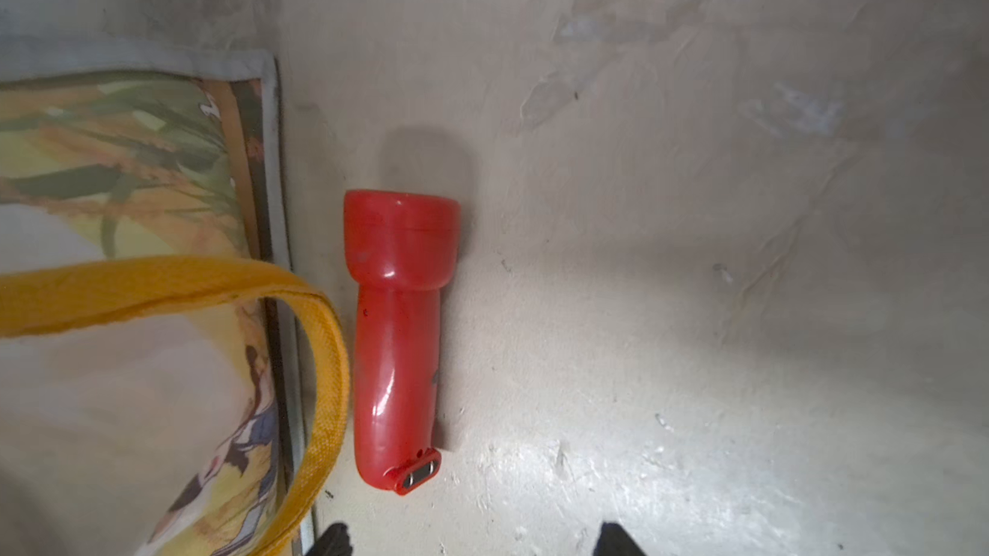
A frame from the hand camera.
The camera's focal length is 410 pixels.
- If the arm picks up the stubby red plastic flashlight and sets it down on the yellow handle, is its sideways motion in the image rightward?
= no
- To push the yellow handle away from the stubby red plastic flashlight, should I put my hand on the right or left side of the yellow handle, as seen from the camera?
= right
